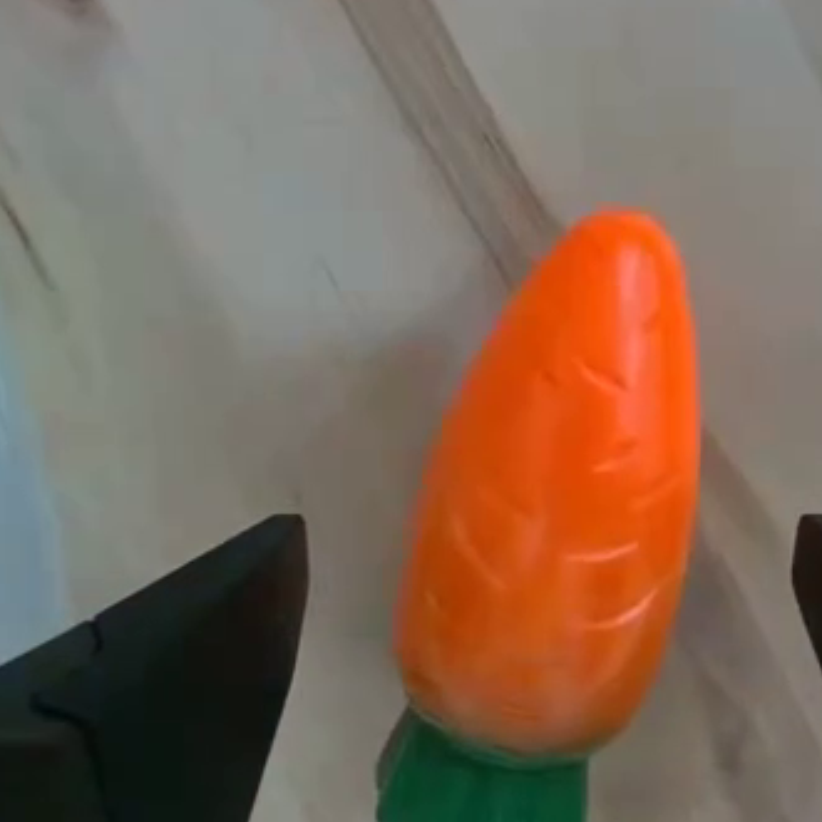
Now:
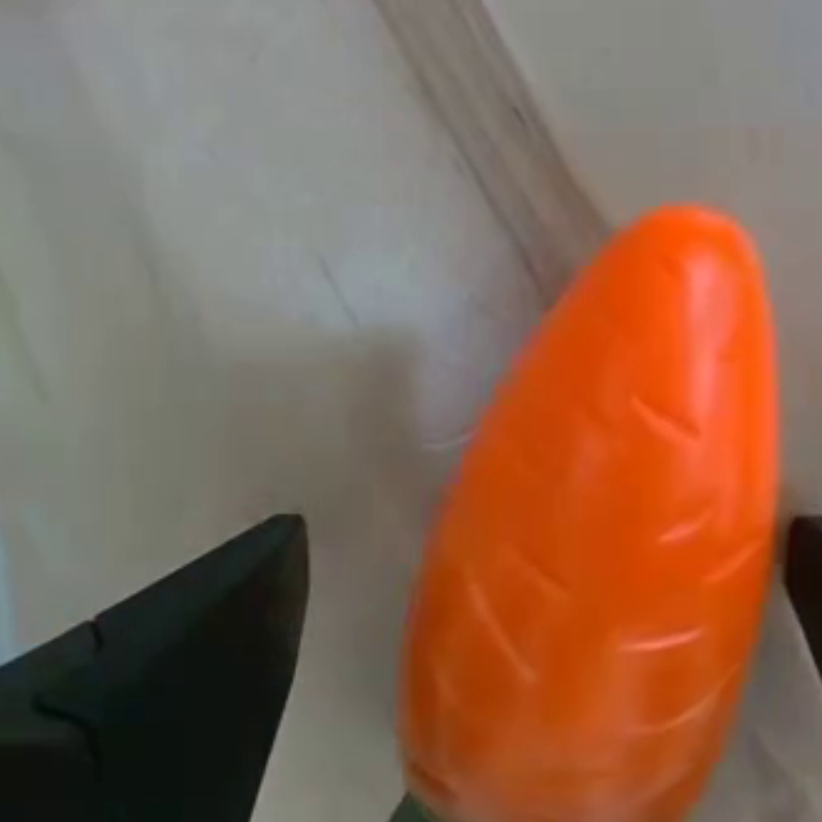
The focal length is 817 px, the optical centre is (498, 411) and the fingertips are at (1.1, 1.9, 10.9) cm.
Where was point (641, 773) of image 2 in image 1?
[593, 662]
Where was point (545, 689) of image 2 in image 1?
[511, 595]
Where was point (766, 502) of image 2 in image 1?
[689, 444]
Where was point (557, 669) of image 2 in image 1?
[520, 578]
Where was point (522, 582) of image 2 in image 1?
[489, 510]
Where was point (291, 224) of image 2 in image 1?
[304, 244]
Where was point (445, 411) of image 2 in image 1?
[433, 395]
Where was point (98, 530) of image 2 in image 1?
[140, 508]
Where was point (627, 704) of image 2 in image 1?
[577, 604]
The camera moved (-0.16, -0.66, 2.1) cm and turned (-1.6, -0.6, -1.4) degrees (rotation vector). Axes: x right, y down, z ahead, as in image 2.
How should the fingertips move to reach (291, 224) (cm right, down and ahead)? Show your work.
In image 1: (304, 244)
Lens distortion: small
Corrected for the turn = (304, 244) rotated by (1.6, 0.6, 1.4) degrees = (316, 216)
Disparity in x = 316 - 291 = 25 px
Pixels from centre = 316 - 498 = -182 px
Depth = (focal length * move right - pixels from centre * move ahead) / disparity = (817 * (-0.16) - (-182) * 2.1) / 25 = (-130.72 - (-382.2)) / 25 = 251.48 / 25 = 10.1 cm
Right of the camera = (x - centre x) * depth / focal length = (291 - 498) * 10.1 / 817 = -2.6 cm
Down from the camera = (y - centre y) * depth / focal length = (224 - 411) * 10.1 / 817 = -2.3 cm
From the fingertips = (right, down, depth) - fingertips = (-2.6, -2.3, 10.1) - (1.1, 1.9, 10.9) = (-3.7, -4.2, -0.8) cm
Between the fingers? no
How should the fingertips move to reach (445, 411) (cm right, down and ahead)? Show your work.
In image 1: (433, 395)
Lens distortion: small
Corrected for the turn = (433, 395) rotated by (1.6, 0.6, 1.4) degrees = (442, 371)
Disparity in y = 371 - 411 = -40 px
Pixels from centre = 371 - 411 = -40 px
Depth = (focal length * move down - pixels from centre * move ahead) / disparity = (817 * (-0.66) - (-40) * 2.1) / (-40) = (-539.22 - (-84)) / (-40) = -455.22 / (-40) = 11.4 cm
Right of the camera = (x - centre x) * depth / focal length = (445 - 498) * 11.4 / 817 = -0.7 cm
Down from the camera = (y - centre y) * depth / focal length = (411 - 411) * 11.4 / 817 = 0.0 cm
From the fingertips = (right, down, depth) - fingertips = (-0.7, 0.0, 11.4) - (1.1, 1.9, 10.9) = (-1.8, -1.9, 0.5) cm
Between the fingers? maybe
